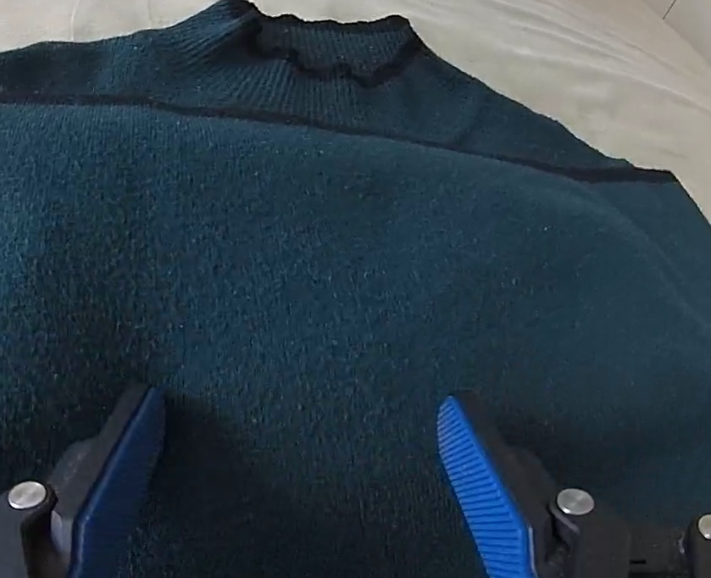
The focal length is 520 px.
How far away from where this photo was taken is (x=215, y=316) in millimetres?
131

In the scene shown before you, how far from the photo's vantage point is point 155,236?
13.5 cm

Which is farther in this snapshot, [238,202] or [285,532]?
[238,202]

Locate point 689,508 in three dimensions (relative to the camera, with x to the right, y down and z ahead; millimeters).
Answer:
(131, 85, 159)

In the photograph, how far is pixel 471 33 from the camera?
36.7 cm

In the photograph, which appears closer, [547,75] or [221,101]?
[221,101]

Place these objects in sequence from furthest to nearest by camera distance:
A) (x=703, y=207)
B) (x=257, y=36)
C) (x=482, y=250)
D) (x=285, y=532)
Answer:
(x=703, y=207) > (x=257, y=36) > (x=482, y=250) > (x=285, y=532)

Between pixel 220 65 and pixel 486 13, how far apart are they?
322 millimetres

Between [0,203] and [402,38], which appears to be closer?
[0,203]

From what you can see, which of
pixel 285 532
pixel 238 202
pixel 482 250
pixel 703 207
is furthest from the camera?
pixel 703 207

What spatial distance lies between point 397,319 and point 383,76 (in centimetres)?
14.5

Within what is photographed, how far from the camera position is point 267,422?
0.122m

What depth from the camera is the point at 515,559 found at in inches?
2.75

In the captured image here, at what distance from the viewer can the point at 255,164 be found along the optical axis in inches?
6.41

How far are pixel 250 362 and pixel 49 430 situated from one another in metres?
0.052

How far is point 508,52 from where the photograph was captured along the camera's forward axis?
1.228ft

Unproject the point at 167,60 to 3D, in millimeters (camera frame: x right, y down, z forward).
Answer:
(-77, -96, 194)

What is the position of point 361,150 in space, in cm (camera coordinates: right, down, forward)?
(0.3, -5.1, 18.7)

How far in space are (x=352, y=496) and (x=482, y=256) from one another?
96 millimetres

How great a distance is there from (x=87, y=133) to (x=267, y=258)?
0.234 feet

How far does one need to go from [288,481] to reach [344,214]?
0.279ft

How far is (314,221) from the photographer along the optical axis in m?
0.159

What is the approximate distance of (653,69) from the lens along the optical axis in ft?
1.821
